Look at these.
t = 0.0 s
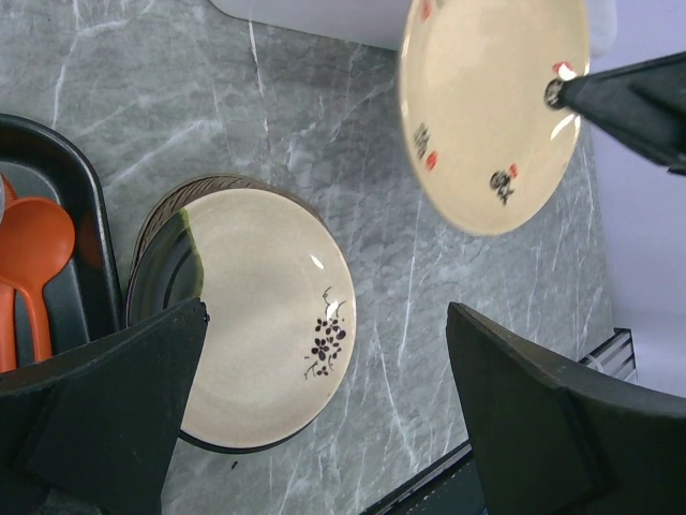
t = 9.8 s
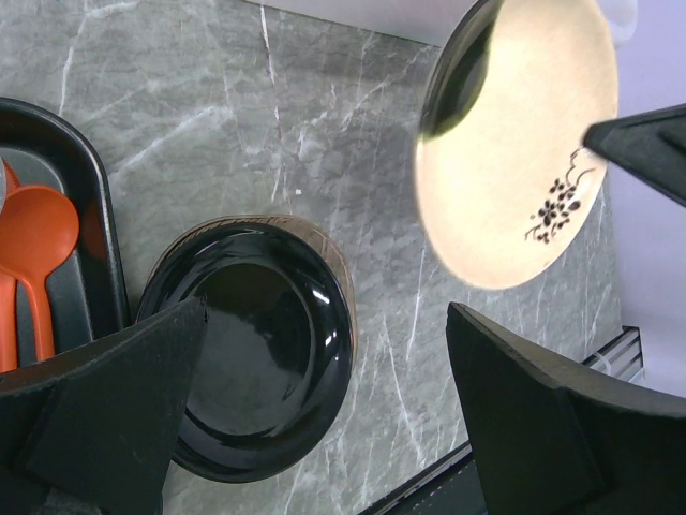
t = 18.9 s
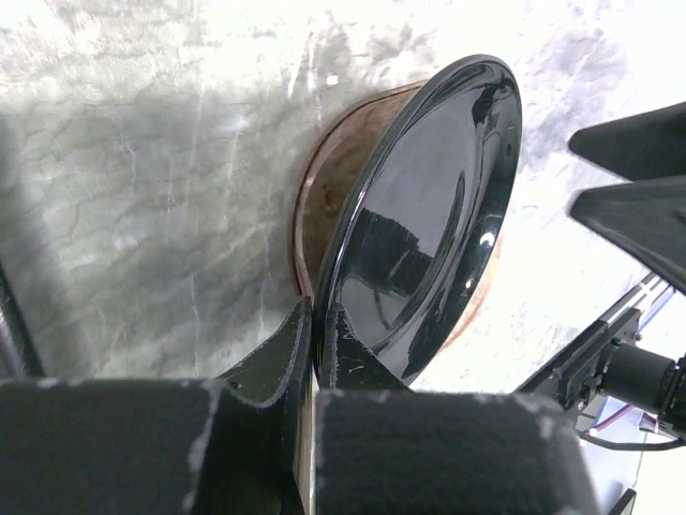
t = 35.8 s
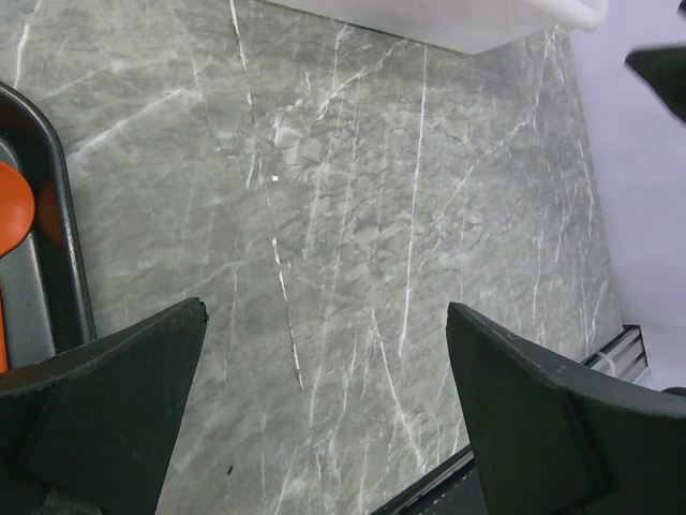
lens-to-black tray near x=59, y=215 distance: 19.4 cm.
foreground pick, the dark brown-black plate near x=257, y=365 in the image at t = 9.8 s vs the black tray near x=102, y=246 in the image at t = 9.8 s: The black tray.
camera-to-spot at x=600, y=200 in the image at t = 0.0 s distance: 68.1 cm.
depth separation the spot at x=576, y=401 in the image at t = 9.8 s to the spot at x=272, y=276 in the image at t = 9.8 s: 20.4 cm.
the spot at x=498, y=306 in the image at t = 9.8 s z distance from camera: 45.8 cm.
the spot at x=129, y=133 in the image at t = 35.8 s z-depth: 23.5 cm.
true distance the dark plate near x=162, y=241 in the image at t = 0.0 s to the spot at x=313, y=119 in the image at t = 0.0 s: 16.5 cm.
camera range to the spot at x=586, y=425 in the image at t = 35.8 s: 6.4 cm.
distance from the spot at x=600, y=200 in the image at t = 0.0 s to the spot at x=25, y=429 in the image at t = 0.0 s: 78.8 cm.
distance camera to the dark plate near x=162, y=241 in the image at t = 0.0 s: 21.9 cm.
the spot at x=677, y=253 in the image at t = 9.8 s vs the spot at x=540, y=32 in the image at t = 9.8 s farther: The spot at x=677, y=253 in the image at t = 9.8 s.
